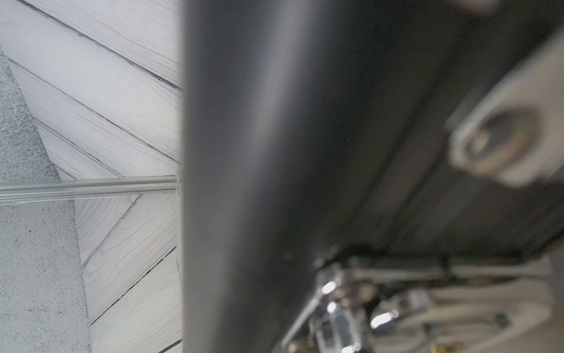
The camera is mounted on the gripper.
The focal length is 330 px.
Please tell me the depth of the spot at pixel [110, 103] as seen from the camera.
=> 0.72 meters
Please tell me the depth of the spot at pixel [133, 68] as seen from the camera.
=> 0.67 meters
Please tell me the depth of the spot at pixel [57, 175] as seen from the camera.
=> 0.84 meters
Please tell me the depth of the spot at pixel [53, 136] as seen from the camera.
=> 0.76 meters
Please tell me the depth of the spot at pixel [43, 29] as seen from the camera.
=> 0.60 meters
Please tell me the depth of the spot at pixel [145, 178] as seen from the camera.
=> 0.89 meters
